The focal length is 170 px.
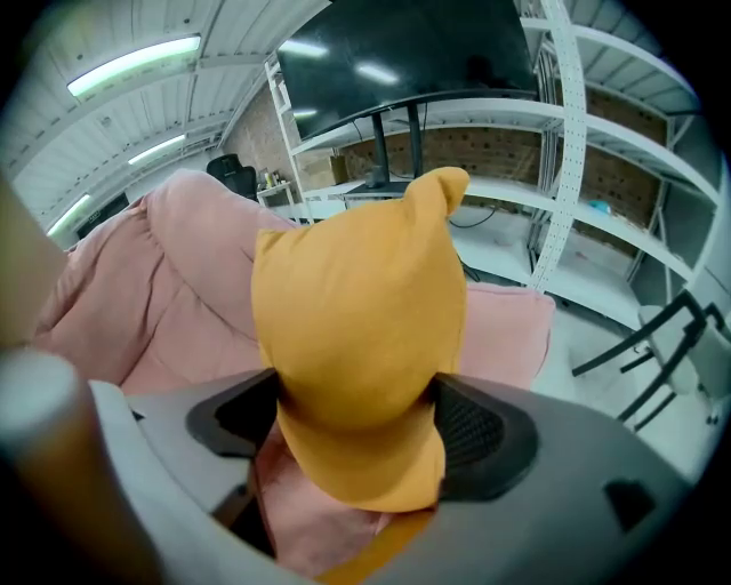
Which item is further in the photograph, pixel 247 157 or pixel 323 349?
pixel 247 157

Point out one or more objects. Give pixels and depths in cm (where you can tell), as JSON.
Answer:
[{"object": "orange cushion", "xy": [359, 303], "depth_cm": 6.2}, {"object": "pink sofa", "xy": [170, 274]}]

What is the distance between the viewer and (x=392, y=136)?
4.116 ft

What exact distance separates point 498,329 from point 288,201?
11.095 feet

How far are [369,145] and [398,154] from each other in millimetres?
349

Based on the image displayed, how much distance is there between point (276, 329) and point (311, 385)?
0.095ft

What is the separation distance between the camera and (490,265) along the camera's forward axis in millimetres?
880

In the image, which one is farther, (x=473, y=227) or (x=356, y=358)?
(x=473, y=227)

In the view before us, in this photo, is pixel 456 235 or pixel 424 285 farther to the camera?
pixel 456 235

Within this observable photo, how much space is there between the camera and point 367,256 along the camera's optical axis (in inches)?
2.58

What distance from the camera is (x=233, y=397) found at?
0.05 m

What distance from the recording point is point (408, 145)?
4.052ft

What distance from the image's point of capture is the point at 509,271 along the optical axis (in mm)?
810

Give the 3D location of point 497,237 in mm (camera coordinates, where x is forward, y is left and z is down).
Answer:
(1075, -1091, -417)

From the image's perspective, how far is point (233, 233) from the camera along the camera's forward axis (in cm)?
21.0

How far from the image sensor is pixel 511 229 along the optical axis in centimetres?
105.5

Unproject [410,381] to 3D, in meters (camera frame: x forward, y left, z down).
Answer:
(0.065, -0.023, 0.037)

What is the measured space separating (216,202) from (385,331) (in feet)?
1.03
